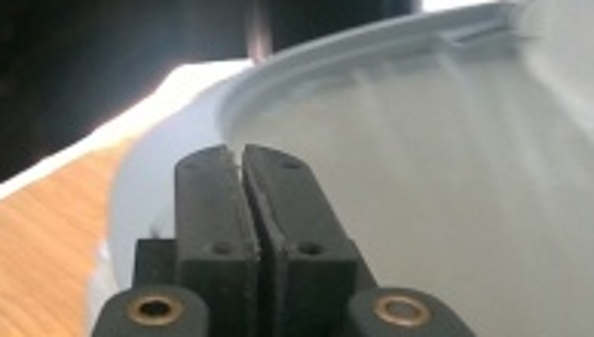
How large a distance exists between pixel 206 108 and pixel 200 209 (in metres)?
0.12

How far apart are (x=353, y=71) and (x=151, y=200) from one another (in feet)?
0.33

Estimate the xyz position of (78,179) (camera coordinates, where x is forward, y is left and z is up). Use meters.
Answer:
(0.627, 0.214, -0.011)

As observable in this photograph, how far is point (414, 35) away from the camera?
250 millimetres

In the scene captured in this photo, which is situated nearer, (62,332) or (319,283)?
(319,283)

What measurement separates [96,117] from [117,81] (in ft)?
0.34

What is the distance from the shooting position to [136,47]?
1.57 metres

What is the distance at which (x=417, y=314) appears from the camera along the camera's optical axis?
2.93 inches

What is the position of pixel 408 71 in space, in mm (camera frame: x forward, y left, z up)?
(252, -39, 35)

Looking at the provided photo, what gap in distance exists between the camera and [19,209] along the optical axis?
59.0 centimetres

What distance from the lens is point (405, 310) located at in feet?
0.25

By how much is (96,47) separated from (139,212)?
140.2cm

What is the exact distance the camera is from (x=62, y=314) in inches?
18.75

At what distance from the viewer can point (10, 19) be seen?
128.7 centimetres

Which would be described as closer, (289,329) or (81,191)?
(289,329)

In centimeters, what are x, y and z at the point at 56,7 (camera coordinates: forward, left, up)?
(136.1, 51.4, 34.5)

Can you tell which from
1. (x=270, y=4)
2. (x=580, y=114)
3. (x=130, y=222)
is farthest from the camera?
(x=270, y=4)

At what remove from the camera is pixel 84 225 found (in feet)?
1.86

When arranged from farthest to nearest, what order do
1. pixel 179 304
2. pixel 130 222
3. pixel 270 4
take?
pixel 270 4 → pixel 130 222 → pixel 179 304

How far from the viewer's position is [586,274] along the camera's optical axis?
259 millimetres

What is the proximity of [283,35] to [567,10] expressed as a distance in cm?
151.0

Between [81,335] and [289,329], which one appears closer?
[289,329]
